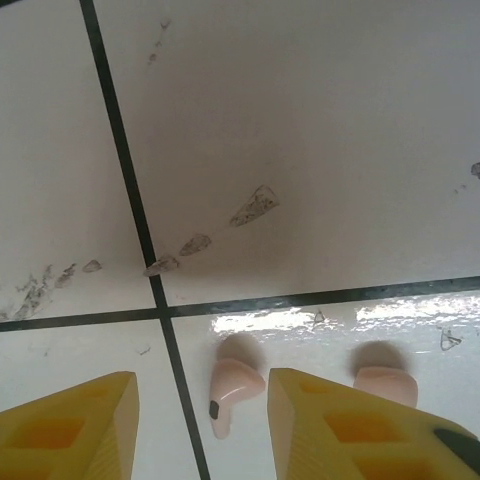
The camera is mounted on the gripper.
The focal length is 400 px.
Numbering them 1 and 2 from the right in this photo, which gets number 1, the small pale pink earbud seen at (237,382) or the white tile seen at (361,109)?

the white tile

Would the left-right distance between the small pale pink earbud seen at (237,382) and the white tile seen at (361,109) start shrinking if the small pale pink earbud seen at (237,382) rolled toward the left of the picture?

no

